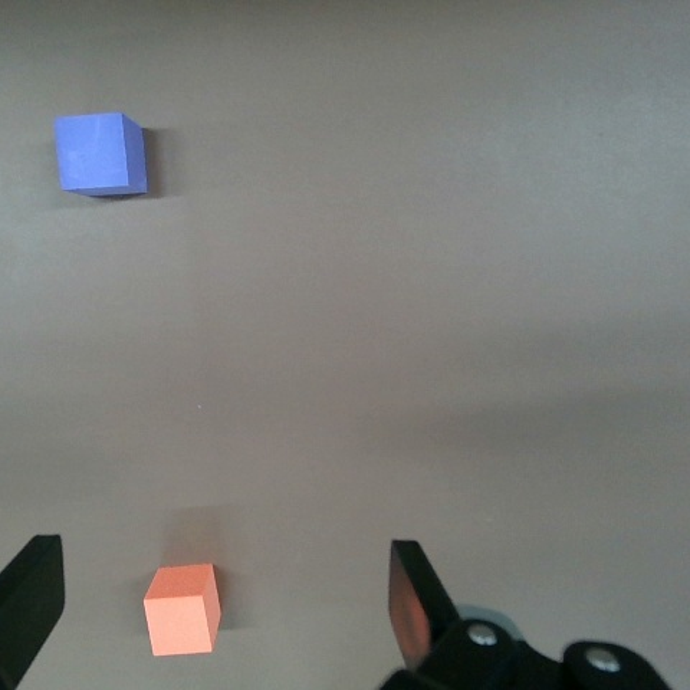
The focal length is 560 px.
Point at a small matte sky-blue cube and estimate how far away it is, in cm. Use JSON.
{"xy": [99, 147], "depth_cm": 46.9}
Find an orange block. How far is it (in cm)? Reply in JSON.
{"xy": [183, 600], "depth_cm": 54.4}
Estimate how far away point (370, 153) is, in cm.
51.4
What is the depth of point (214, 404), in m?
0.565
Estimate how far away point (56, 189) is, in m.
0.533
